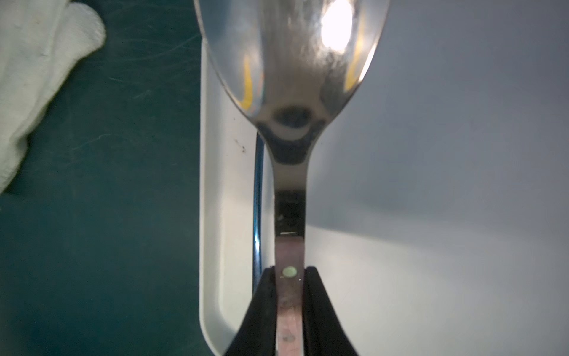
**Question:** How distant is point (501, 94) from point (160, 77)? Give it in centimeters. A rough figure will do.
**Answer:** About 18 centimeters

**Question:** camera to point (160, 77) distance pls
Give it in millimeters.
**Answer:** About 127 millimeters

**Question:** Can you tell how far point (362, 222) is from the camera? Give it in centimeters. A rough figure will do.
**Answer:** About 11 centimeters

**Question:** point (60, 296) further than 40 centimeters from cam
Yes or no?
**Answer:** No

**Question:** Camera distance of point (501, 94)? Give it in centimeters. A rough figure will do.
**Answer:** About 9 centimeters

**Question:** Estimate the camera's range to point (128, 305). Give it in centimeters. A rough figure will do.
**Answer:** About 16 centimeters

